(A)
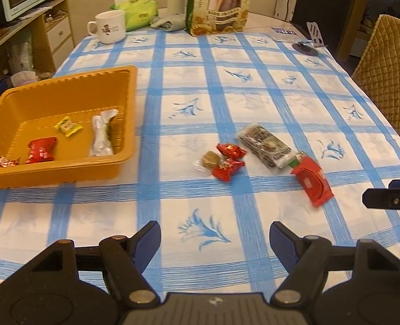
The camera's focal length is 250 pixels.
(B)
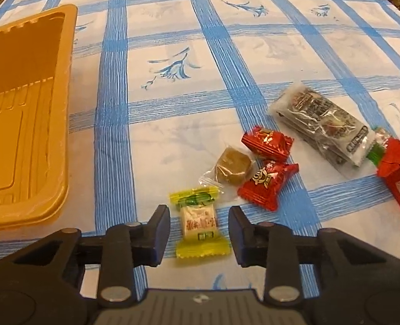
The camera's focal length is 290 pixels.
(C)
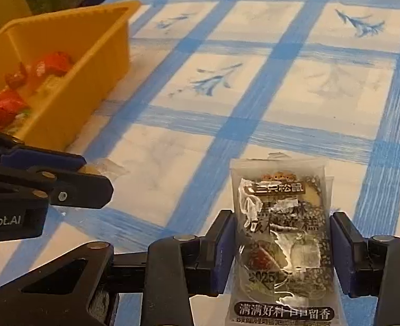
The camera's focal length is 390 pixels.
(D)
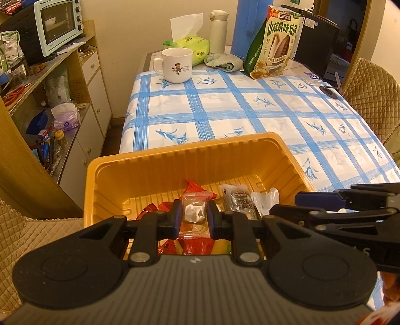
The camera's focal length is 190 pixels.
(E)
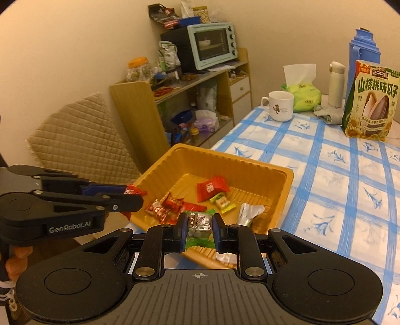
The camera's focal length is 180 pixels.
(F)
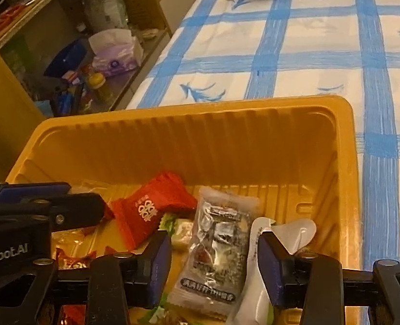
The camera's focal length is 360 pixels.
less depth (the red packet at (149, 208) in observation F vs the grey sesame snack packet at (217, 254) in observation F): the grey sesame snack packet
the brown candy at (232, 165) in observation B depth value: 7.6 inches
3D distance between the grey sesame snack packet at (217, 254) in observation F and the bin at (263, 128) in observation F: 3.6 inches
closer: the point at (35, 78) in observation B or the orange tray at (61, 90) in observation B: the orange tray at (61, 90) in observation B
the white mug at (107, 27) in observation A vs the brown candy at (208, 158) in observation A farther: the white mug
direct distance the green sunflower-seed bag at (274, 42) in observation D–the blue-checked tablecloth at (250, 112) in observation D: 10.6 inches
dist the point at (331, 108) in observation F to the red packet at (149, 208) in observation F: 5.9 inches
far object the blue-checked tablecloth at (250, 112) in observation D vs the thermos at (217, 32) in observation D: the thermos
